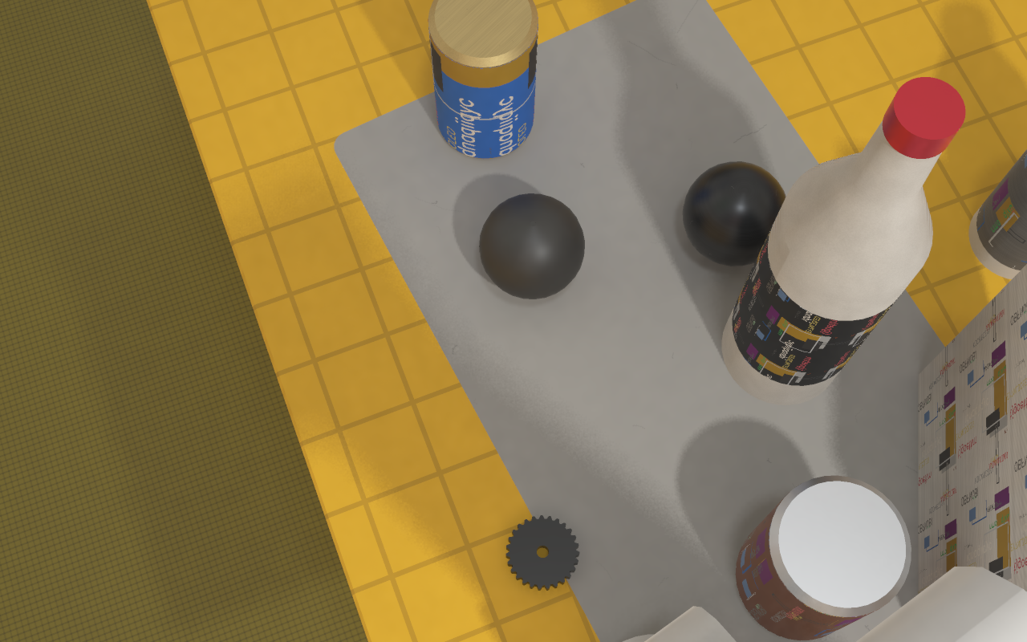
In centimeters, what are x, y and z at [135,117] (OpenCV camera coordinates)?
(-58.1, -31.2, 194.4)

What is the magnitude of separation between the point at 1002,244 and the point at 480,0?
36.2 cm

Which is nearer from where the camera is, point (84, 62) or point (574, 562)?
point (574, 562)

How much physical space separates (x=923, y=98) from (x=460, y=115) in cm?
34.4

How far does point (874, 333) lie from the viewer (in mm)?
815

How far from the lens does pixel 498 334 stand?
81.3cm

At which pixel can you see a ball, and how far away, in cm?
[732,212], 77.5 cm

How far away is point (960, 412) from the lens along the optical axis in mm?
715

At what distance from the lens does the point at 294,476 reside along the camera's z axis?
5.733 feet

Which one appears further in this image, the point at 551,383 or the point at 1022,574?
the point at 551,383

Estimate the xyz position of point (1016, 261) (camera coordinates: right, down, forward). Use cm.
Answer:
(32.0, -3.8, 80.6)

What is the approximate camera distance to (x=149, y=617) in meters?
1.678

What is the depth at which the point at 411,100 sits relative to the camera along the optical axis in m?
0.873

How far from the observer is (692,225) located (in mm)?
795

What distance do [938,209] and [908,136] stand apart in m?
0.341

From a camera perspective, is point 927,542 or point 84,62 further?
point 84,62

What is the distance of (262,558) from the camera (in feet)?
5.601

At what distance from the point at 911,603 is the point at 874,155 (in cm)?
27.7
